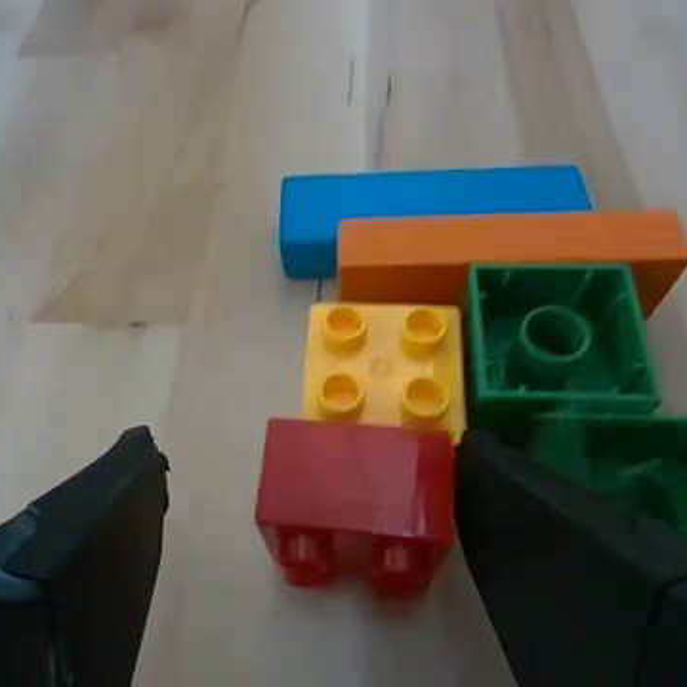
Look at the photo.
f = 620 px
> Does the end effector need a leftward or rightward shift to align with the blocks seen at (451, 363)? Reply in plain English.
The lateral correction needed for the blocks seen at (451, 363) is to the right.
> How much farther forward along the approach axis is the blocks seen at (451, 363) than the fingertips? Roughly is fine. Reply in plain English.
Looking down the gripper's axis, the fingertips are behind the blocks seen at (451, 363) by 2 cm.
